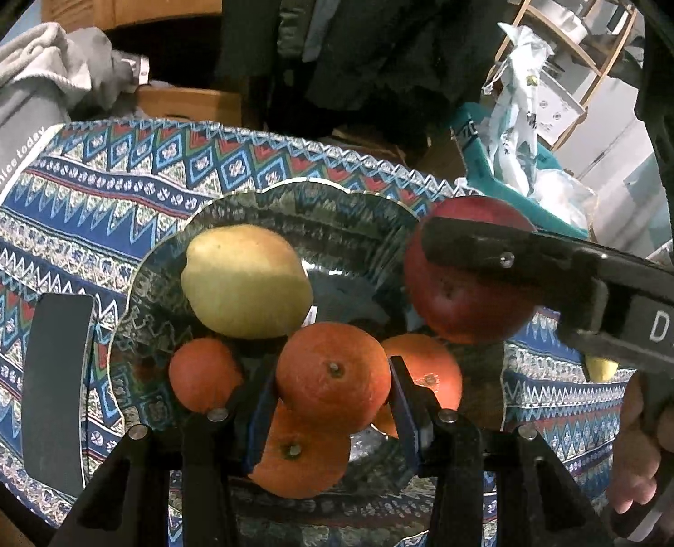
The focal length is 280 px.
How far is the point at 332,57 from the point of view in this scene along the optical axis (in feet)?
1.035

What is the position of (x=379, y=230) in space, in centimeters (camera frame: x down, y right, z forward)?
(-3.1, 3.1, 20.2)

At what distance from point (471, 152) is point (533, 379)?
0.379 meters

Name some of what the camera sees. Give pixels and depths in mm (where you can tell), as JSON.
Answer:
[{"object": "dark flat phone-like slab", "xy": [56, 384]}, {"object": "blue patterned tablecloth", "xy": [106, 175], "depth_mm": 188}, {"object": "dark patterned plate", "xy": [333, 216], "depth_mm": 200}, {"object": "yellow pear", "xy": [245, 282], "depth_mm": 141}]

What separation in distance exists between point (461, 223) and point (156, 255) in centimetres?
16.4

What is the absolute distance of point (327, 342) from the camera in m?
0.099

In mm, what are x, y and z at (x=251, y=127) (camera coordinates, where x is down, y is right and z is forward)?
(-381, -217, 626)

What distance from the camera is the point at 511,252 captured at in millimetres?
69

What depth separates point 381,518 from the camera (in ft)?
0.450

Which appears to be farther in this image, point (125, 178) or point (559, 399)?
point (559, 399)

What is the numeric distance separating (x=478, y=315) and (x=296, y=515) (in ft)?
0.546

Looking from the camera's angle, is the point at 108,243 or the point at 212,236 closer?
the point at 212,236

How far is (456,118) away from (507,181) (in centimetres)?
15.8

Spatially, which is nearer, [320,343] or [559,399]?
[320,343]

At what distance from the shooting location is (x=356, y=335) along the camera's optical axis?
10.5cm

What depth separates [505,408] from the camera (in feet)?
0.448

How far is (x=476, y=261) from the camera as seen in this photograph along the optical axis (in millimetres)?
84

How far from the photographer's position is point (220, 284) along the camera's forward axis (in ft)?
0.451
